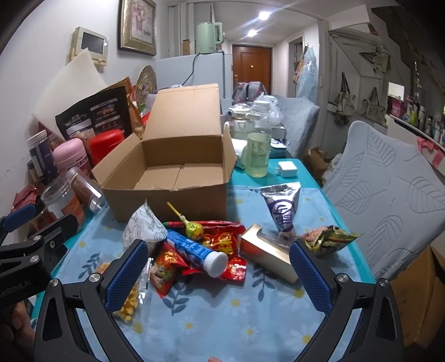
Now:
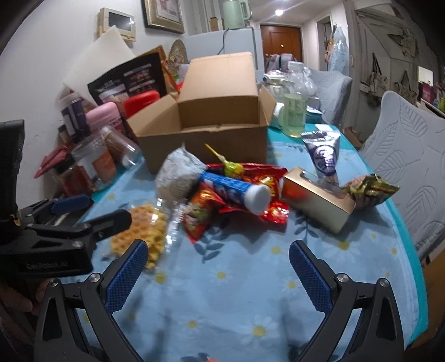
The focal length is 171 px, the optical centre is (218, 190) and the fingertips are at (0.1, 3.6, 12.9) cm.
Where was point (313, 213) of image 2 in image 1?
[269, 266]
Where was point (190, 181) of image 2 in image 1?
[153, 243]
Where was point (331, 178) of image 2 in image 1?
[288, 233]
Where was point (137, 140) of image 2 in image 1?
[102, 191]
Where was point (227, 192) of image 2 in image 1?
[188, 257]
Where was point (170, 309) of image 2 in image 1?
[150, 353]
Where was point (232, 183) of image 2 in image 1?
[192, 248]
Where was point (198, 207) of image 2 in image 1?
[163, 269]
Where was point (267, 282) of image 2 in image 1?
[228, 330]
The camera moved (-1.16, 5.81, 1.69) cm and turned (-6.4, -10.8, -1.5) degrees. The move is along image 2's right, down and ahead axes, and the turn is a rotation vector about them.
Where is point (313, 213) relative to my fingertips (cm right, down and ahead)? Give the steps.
Match in image 1: (269, 266)
Lens distortion: too large to triangulate
Estimated depth ≈ 19.4 cm
Right of the camera ≈ 12.1 cm
Down from the camera ≈ 2.9 cm
Offset = (right, down, depth) − fingertips = (12.1, 2.9, 19.4) − (0.1, 3.6, 12.9) = (12.0, -0.7, 6.5) cm
Between the fingers? no
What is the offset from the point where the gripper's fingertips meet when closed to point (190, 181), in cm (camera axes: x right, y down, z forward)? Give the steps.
Match in image 1: (153, 243)
Lens distortion: too large to triangulate
Estimated depth ≈ 22.2 cm
Right of the camera ≈ -3.8 cm
Down from the camera ≈ -1.1 cm
Offset = (right, down, depth) − fingertips = (-3.8, -1.1, 22.2) − (0.1, 3.6, 12.9) = (-3.9, -4.7, 9.3) cm
Between the fingers? no
